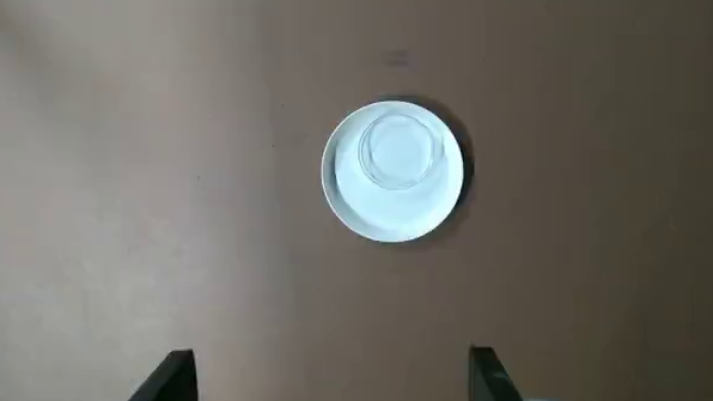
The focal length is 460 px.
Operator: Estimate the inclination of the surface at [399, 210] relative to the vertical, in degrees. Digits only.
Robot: 89
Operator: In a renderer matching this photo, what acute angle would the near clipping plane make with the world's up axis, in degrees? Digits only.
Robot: 80
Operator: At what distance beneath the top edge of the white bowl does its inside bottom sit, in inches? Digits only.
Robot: 0.6
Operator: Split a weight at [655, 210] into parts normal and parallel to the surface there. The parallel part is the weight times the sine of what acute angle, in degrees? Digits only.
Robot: 0
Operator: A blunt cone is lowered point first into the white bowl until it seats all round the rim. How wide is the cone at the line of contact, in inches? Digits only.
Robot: 6.8
